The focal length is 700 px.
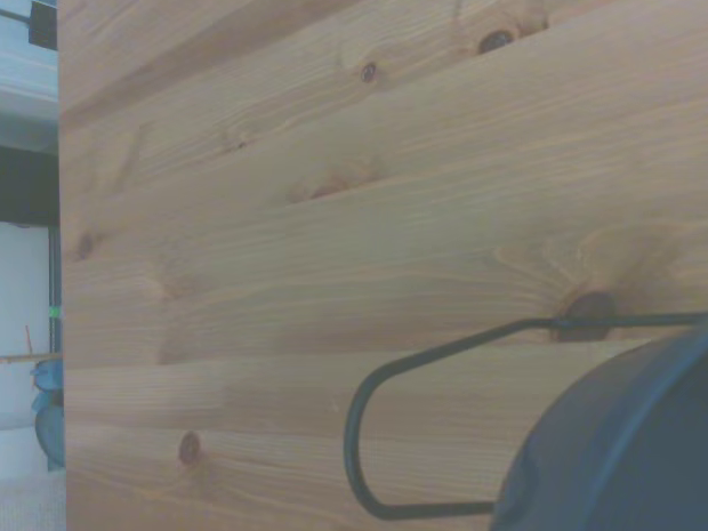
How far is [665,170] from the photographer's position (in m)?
0.276

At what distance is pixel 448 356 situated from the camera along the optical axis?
342 mm

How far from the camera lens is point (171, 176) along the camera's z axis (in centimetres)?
51.5

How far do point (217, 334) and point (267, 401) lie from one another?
65mm

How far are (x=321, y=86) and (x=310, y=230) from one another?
8.4cm

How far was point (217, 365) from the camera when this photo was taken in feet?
1.538

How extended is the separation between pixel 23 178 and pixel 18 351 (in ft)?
1.587

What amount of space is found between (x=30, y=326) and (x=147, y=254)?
168.2 centimetres

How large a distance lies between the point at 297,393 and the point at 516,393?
5.77 inches

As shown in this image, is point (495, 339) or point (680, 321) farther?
point (495, 339)

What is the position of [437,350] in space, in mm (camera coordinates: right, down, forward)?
(42, 42, 347)

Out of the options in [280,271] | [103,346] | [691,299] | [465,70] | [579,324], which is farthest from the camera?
[103,346]

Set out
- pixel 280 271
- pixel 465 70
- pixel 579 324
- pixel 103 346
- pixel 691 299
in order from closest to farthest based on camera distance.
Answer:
pixel 691 299, pixel 579 324, pixel 465 70, pixel 280 271, pixel 103 346

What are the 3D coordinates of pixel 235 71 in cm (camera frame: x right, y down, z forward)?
(-7.8, -12.8, 46.6)

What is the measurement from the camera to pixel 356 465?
0.375 metres

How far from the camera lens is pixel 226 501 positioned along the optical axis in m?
0.457

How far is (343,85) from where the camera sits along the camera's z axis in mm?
398

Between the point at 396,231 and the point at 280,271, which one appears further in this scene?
the point at 280,271

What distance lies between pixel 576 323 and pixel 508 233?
0.169ft

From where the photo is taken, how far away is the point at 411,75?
0.364 metres

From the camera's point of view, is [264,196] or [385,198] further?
[264,196]

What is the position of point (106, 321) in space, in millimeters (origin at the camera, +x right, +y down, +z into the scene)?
(-200, 45, 573)

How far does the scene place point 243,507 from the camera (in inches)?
17.51
